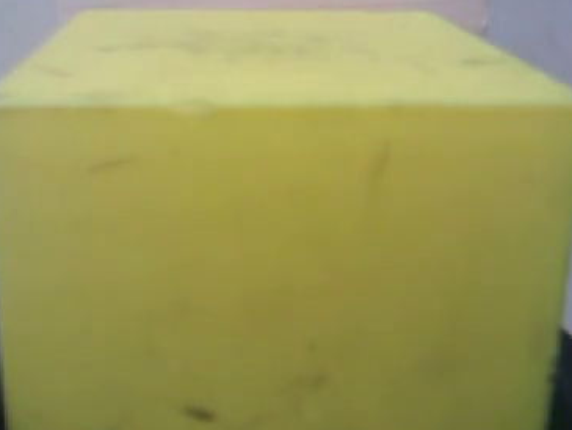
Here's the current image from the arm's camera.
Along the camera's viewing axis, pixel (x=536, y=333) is 77 millimetres out.
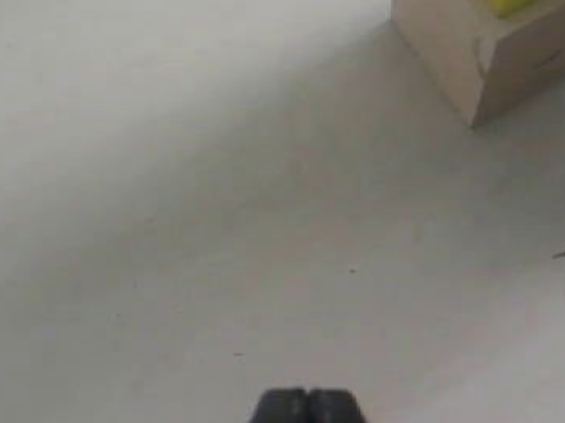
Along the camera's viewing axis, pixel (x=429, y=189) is 389 millimetres out.
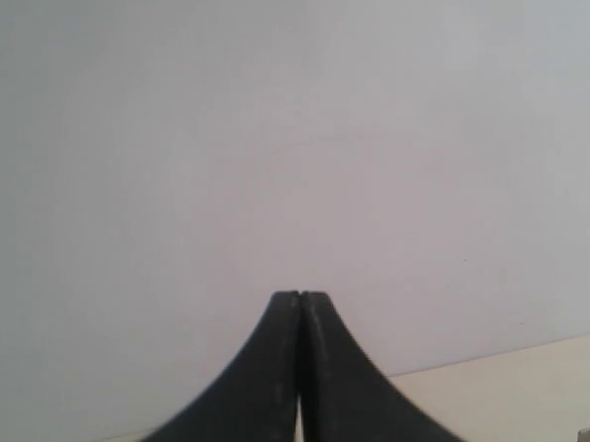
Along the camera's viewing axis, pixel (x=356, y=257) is 663 millimetres out.
